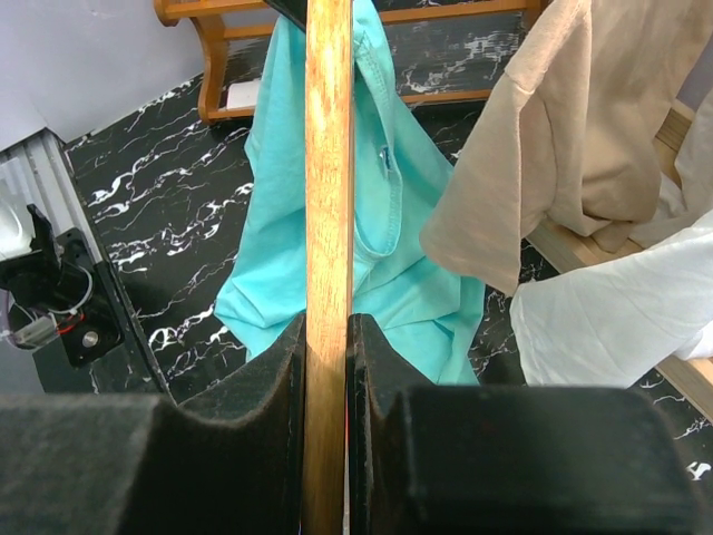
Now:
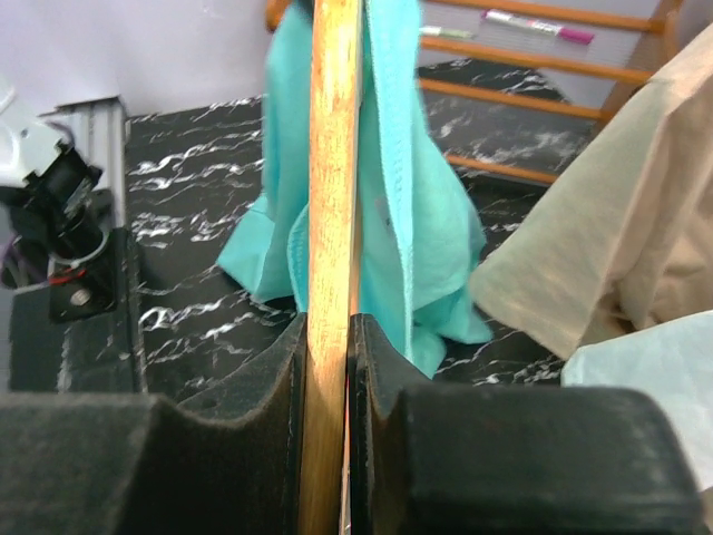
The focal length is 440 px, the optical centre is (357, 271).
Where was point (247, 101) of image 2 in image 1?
[173, 93]
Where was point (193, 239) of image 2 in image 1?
[169, 253]
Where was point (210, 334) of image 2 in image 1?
[213, 338]
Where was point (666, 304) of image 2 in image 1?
[604, 205]
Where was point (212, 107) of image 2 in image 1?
[141, 110]
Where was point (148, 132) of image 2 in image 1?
[90, 156]
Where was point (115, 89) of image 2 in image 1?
[40, 120]
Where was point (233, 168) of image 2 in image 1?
[183, 171]
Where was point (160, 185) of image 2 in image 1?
[121, 209]
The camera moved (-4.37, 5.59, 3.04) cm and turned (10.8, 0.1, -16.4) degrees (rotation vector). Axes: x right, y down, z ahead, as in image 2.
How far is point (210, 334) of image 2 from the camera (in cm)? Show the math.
Match in image 1: (213, 338)
Lens distortion: small
With the camera's turn undone = (213, 338) rotated by (-10.8, -0.1, 16.4) degrees = (181, 379)
Shift in y = 379 - 334 = 45 px
Pixels from centre = 379 - 271 = 108 px
Depth = (focal length · move down - pixels from centre · move ahead) / shift = (440 · 5.59 - 108 · 3.04) / 45 = (2459.6 - 328.32) / 45 = 2131.28 / 45 = 47.4 cm
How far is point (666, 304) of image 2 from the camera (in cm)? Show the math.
Match in image 1: (604, 205)
Lens distortion: small
With the camera's turn undone = (604, 205) rotated by (-10.8, -0.1, 16.4) degrees = (601, 360)
Shift in x = 601 - 666 = -65 px
Pixels from centre = 601 - 357 = 244 px
Depth = (focal length · move right - pixels from centre · move ahead) / shift = (440 · (-4.37) - 244 · 3.04) / (-65) = (-1922.8 - 741.76) / (-65) = -2664.56 / (-65) = 41.0 cm
